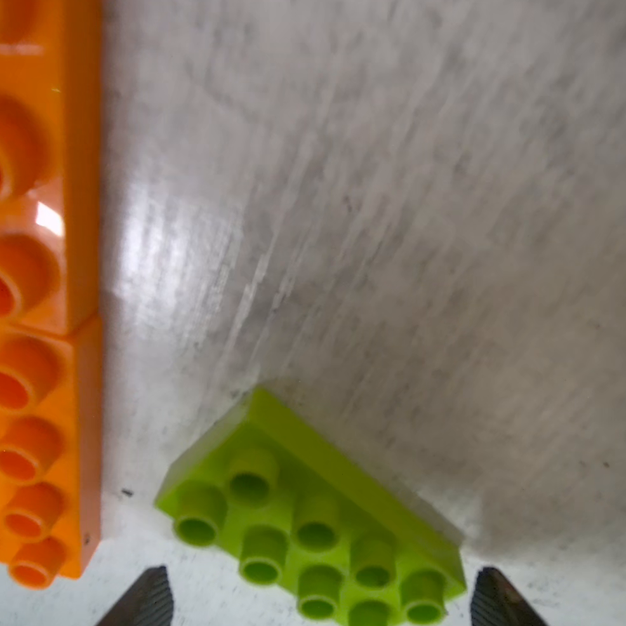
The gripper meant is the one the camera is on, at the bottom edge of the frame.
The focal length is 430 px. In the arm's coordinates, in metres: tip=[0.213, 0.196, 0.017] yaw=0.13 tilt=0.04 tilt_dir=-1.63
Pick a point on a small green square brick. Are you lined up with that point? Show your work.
Small green square brick: at (261, 493)
Going straight down, the gripper lands at: (316, 601)
Gap right in the image ≈ -0.011 m
Gap up in the image ≈ 0.030 m
Image right, in the arm's axes = (cos(yaw), sin(yaw)) = (cos(0.13), sin(0.13)) = (0.992, 0.130)
Image up, in the arm's axes = (-sin(yaw), cos(yaw)) = (-0.130, 0.992)
Move = gap right × image right + gap up × image up = -0.011 × (0.992, 0.130) + 0.030 × (-0.130, 0.992) = (-0.015, 0.028) m
Target = tip + move = (0.213, 0.196) + (-0.015, 0.028) = (0.198, 0.224) m
Distance to move = √((-0.015)² + 0.028²) = 0.032 m
Lined up (within 0.02 m)? 0.032 ≥ 0.02, so no
